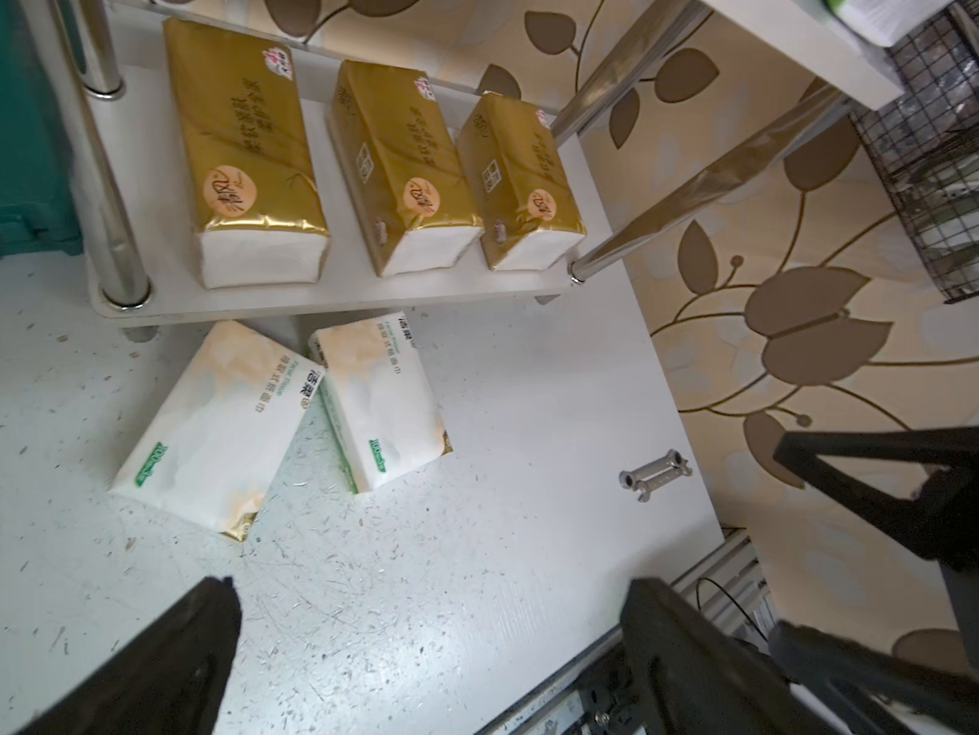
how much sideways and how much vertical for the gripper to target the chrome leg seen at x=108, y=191 14.4 centimetres left / 7.1 centimetres up
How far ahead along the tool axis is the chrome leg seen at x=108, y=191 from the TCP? 13.3 centimetres
